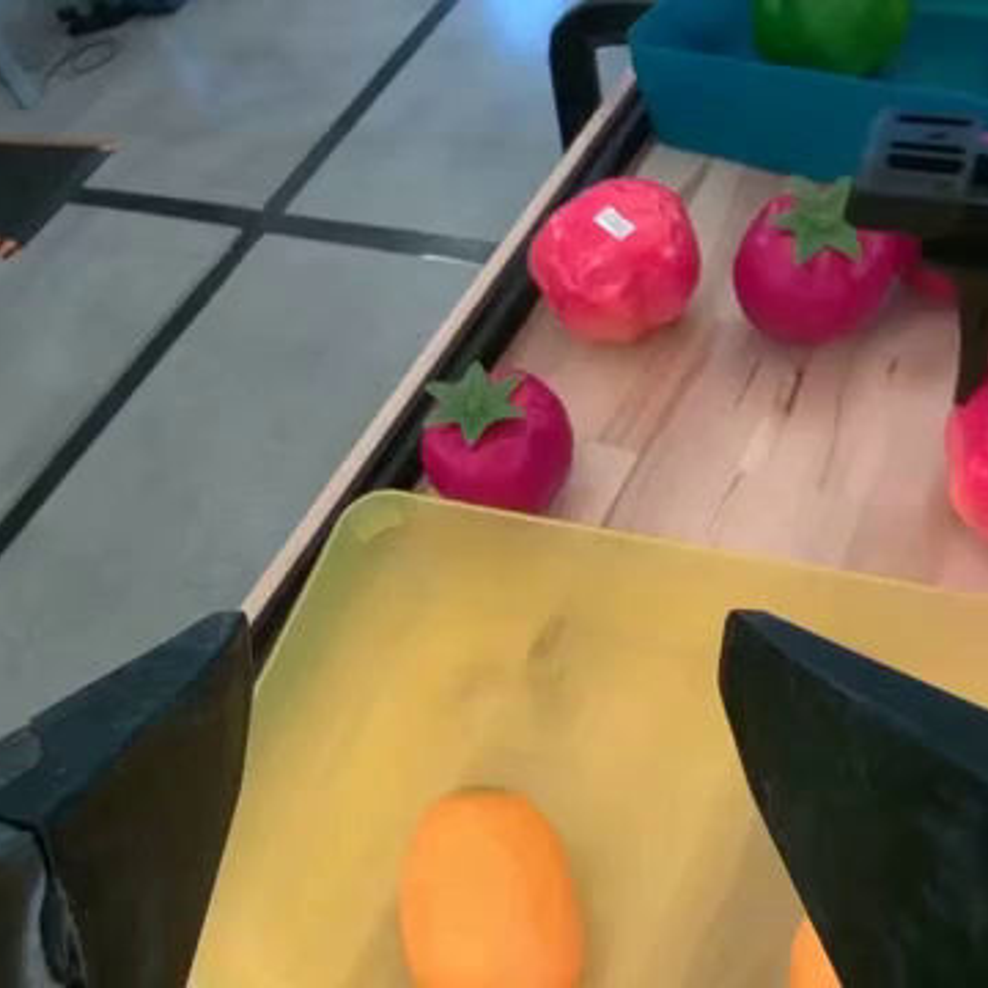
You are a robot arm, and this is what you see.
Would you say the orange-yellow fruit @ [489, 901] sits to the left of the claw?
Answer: No
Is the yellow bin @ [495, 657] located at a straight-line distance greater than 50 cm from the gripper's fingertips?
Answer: No
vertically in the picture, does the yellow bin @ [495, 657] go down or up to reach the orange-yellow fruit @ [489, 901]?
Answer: Down
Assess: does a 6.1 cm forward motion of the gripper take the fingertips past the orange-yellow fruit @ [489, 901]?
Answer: No
